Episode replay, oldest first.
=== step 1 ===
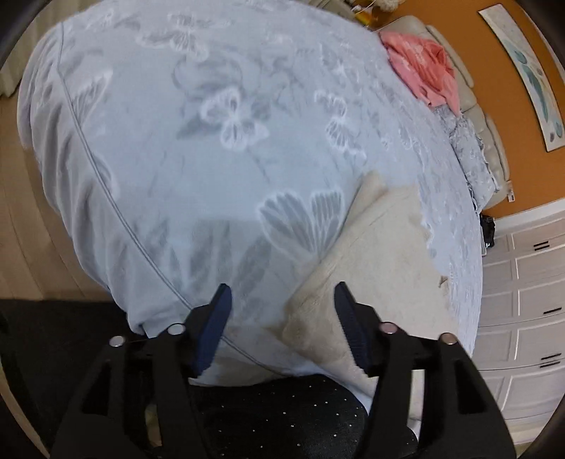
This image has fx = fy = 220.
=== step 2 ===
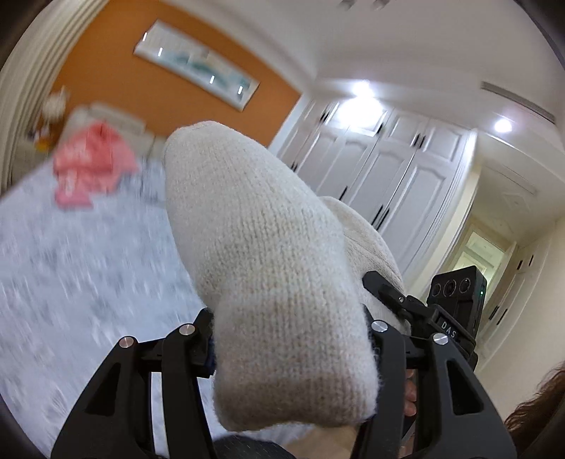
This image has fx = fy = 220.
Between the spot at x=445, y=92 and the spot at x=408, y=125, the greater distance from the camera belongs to the spot at x=408, y=125.
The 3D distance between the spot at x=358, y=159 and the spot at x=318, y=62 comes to 130.5 cm.
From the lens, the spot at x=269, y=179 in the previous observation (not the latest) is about 20.2 cm away.
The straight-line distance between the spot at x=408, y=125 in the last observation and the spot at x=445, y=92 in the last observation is 51.6 cm.
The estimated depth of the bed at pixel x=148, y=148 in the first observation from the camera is 14.6 cm.
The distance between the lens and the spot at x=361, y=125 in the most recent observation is 191.2 cm.
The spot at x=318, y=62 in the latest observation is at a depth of 193.9 cm.
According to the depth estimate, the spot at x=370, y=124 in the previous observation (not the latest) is 34.6 cm from the camera.
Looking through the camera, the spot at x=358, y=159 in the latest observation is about 185.4 cm away.
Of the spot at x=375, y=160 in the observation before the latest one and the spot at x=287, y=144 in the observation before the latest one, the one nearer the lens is the spot at x=287, y=144 in the observation before the latest one.
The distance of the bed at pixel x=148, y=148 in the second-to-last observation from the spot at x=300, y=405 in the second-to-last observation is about 25.3 cm.
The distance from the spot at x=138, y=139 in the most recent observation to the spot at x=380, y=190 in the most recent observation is 215.5 cm.
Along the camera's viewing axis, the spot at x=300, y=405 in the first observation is 14.2 cm out.
